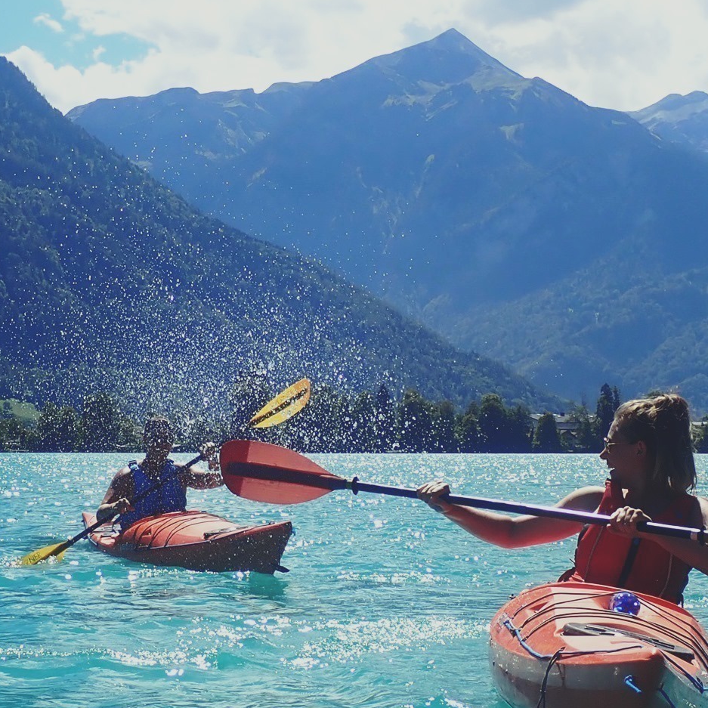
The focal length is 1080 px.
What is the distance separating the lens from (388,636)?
1242 cm

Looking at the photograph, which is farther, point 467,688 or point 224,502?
point 224,502

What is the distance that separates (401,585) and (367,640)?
16.7ft

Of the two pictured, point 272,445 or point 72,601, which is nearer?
point 272,445

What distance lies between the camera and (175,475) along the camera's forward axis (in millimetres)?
18390

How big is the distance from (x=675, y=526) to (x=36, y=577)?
1279cm

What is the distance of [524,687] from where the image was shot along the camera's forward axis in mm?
7400

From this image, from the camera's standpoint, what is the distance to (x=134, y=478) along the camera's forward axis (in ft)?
60.5

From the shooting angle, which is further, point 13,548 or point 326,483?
point 13,548

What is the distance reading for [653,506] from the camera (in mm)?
7953

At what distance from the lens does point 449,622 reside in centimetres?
1357

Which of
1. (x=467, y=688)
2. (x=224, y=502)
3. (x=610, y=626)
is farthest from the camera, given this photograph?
(x=224, y=502)

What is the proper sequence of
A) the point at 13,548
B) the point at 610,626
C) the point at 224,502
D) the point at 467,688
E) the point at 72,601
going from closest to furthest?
the point at 610,626 → the point at 467,688 → the point at 72,601 → the point at 13,548 → the point at 224,502

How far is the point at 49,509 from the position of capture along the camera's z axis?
34.8 metres

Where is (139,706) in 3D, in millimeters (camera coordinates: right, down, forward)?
(-1798, 2974, 9166)

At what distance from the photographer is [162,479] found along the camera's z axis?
720 inches

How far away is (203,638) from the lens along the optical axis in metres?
12.2

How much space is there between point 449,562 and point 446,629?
8175 mm

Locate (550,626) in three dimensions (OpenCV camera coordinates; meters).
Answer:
(1.37, 1.90, 7.42)

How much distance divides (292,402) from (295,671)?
6.78 metres

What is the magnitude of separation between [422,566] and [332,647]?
28.3ft

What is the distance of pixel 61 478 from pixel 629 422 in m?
60.0

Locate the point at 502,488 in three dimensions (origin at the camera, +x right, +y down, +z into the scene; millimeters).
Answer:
(7348, 6656, 52696)
